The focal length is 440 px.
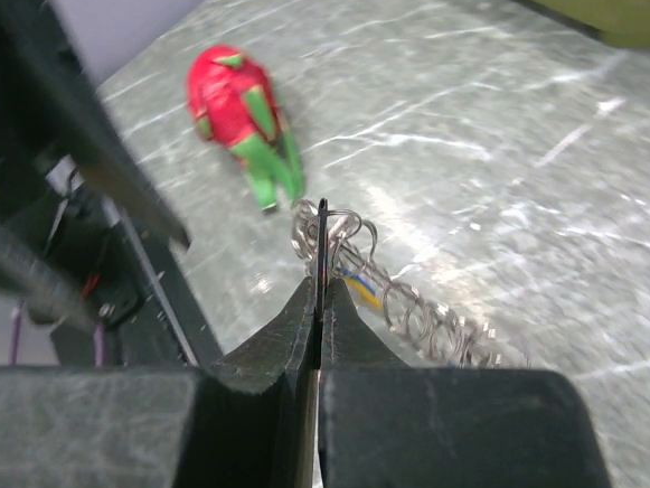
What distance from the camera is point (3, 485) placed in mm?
30

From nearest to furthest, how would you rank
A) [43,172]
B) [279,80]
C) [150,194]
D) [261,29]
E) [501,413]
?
[501,413] → [150,194] → [43,172] → [279,80] → [261,29]

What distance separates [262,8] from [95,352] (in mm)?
469

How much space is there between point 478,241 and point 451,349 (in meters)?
0.097

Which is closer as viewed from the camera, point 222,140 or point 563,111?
point 563,111

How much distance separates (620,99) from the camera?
1.242ft

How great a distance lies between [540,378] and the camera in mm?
33

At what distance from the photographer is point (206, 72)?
0.428m

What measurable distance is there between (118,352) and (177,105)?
309mm

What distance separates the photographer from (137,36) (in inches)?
25.32

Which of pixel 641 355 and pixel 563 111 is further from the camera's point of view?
pixel 563 111

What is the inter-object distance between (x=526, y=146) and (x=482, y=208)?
7.3 centimetres

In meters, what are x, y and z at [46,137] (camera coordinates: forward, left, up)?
(0.197, 0.124, 0.048)

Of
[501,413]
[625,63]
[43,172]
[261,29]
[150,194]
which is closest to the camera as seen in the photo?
[501,413]

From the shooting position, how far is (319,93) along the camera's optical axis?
1.626 ft

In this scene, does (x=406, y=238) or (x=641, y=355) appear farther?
(x=406, y=238)

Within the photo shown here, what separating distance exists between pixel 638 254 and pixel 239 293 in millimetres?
348

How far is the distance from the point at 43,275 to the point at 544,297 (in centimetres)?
33.5

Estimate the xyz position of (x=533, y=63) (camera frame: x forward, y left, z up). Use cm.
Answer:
(41.9, -20.5, 17.8)

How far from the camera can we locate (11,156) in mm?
187

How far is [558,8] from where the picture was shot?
404 mm

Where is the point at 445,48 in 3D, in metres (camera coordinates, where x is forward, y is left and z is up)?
(0.459, -0.129, 0.209)

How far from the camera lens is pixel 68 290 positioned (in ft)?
0.506
